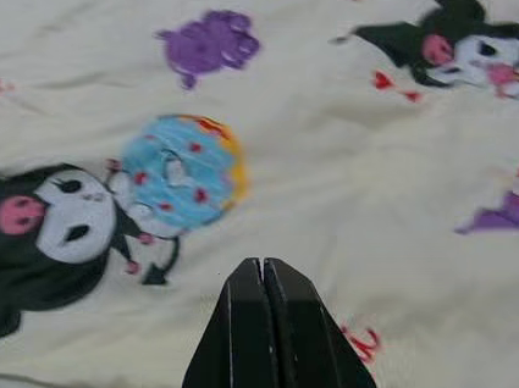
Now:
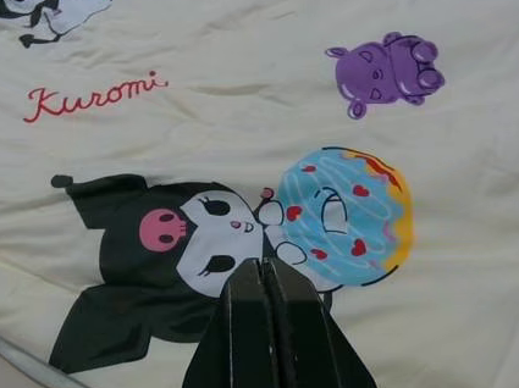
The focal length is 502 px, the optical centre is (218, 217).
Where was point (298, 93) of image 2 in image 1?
[134, 75]
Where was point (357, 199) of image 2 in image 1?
[194, 155]
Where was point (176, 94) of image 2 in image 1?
[19, 94]
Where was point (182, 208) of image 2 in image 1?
[36, 192]
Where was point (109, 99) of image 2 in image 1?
out of view
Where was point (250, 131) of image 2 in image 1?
[93, 114]
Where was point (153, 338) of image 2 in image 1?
[24, 312]
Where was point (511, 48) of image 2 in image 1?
[311, 10]
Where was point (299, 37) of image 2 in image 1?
[129, 26]
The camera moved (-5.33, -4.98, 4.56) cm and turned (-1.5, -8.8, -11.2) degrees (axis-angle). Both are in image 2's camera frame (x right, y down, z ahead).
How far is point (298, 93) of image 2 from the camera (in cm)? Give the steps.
Match in image 1: (134, 75)
Lens distortion: small
Without the rotation = (134, 75) rotated by (1.5, 8.8, 11.2) degrees = (241, 56)
Parallax in x = 241 - 298 = -57 px
Pixels from centre = 241 - 218 = 23 px
Depth = (focal length × move right - pixels from centre × move ahead) / parallax = (502 × (-5.33) - 23 × 4.56) / (-57) = (-2675.66 - 104.88) / (-57) = -2780.54 / (-57) = 48.8 cm
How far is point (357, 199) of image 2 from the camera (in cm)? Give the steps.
Match in image 1: (194, 155)
Lens distortion: small
Without the rotation = (194, 155) rotated by (1.5, 8.8, 11.2) degrees = (285, 145)
Parallax in x = 285 - 357 = -72 px
Pixels from centre = 285 - 218 = 67 px
Depth = (focal length × move right - pixels from centre × move ahead) / parallax = (502 × (-5.33) - 67 × 4.56) / (-72) = (-2675.66 - 305.52) / (-72) = -2981.18 / (-72) = 41.4 cm
